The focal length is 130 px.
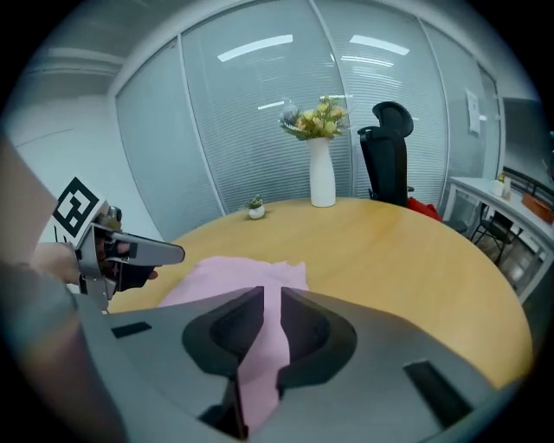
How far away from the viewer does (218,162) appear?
869 mm

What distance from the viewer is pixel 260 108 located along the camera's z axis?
2.227ft

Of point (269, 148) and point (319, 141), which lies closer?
point (319, 141)

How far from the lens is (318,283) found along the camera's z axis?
0.196 metres

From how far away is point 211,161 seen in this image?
0.866m

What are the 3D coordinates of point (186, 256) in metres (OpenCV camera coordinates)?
(-0.250, 0.096, 0.323)

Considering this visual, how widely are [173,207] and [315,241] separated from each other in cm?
132.0

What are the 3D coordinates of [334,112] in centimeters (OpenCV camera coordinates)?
(16.6, -30.6, 28.0)

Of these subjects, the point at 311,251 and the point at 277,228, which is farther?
the point at 277,228

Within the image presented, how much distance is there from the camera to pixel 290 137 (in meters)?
0.759

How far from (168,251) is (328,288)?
0.246 m

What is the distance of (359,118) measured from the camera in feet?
2.076

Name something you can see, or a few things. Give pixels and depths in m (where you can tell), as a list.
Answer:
- black chair (390, 152)
- small potted plant (255, 208): 0.424 m

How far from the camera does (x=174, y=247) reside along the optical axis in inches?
6.45

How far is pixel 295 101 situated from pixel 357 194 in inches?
30.54

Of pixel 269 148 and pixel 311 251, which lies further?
pixel 269 148

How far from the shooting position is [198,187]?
956mm

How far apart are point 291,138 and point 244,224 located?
0.679 metres
